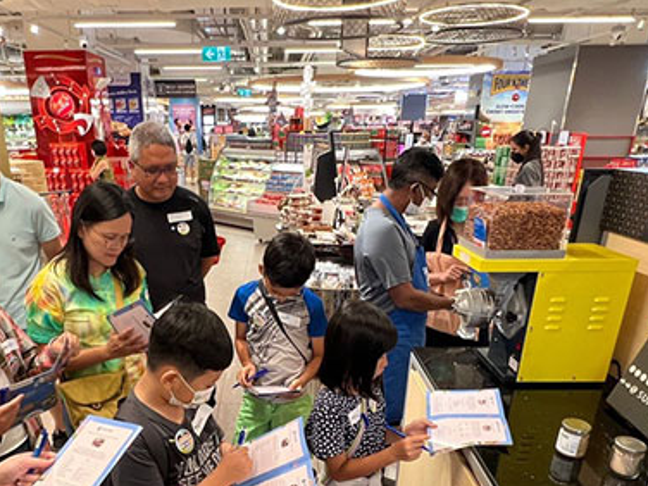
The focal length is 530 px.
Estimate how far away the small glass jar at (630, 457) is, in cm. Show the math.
Edges: (633, 436), (620, 477)
Real span ≈ 11.1 cm
Span in the image = sqrt((633 - 620)^2 + (477 - 436)^2) = 43 px
Depth = focal length * real span / span in the image = 530 * 11.1 / 43 = 136.8 cm
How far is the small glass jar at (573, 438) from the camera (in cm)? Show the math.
Edges: (578, 417), (568, 458)
Real span ≈ 11.3 cm
Span in the image = sqrt((578 - 568)^2 + (458 - 417)^2) = 42 px
Depth = focal length * real span / span in the image = 530 * 11.3 / 42 = 142.6 cm
